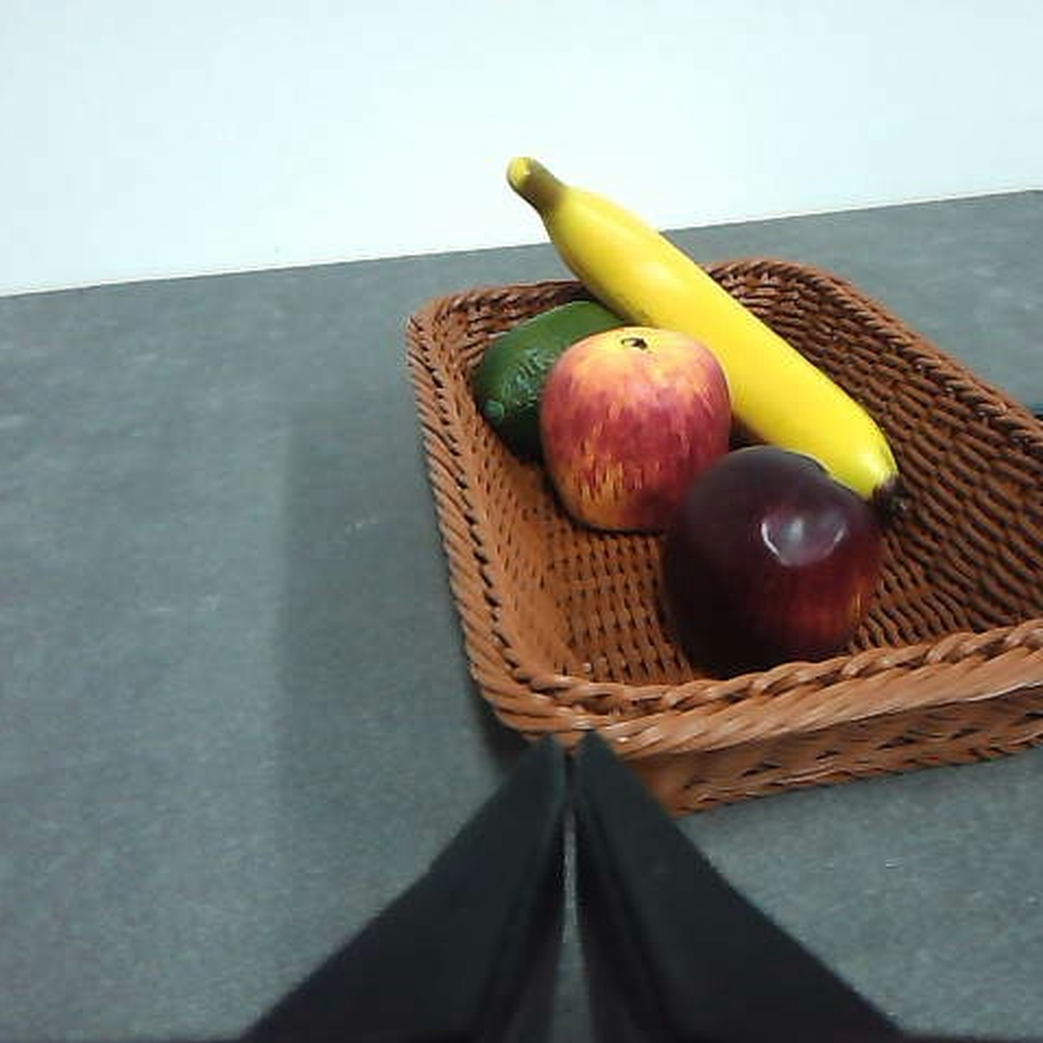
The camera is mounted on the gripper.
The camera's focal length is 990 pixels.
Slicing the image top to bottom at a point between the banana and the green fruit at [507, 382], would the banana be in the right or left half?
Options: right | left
right
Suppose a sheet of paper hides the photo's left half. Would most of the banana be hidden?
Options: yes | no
no
